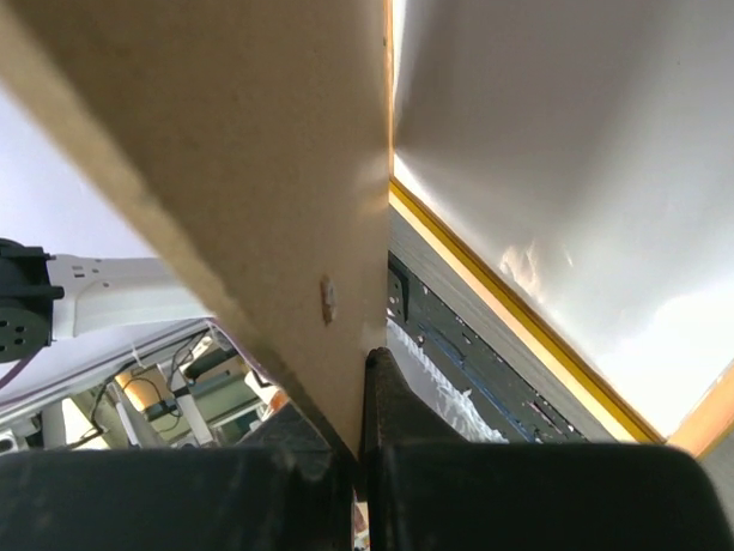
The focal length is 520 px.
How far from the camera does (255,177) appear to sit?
0.065 m

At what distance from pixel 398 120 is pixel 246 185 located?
1.289 ft

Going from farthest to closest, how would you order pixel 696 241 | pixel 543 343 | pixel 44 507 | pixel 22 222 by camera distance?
pixel 22 222 → pixel 543 343 → pixel 696 241 → pixel 44 507

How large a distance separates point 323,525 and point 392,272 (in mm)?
527

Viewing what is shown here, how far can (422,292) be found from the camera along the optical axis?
53.3 cm

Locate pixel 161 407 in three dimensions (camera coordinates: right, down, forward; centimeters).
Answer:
(-37.6, 24.2, 94.7)

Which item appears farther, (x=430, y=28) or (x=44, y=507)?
(x=430, y=28)

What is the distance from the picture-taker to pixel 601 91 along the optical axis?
24.4cm

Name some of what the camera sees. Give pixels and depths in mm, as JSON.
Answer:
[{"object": "white sheet", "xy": [654, 171], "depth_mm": 236}, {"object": "board", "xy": [235, 147], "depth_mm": 60}]

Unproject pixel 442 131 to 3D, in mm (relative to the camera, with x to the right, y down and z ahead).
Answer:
(56, -106, 381)

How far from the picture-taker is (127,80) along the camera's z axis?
4.2 cm

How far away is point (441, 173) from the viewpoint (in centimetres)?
40.7

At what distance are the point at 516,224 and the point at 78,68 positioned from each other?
1.084ft

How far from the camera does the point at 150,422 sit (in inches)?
36.56

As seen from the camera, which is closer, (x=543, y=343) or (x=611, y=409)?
(x=611, y=409)

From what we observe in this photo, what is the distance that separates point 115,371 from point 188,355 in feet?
0.411

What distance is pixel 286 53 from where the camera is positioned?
0.085 metres

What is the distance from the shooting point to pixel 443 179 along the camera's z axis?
408mm
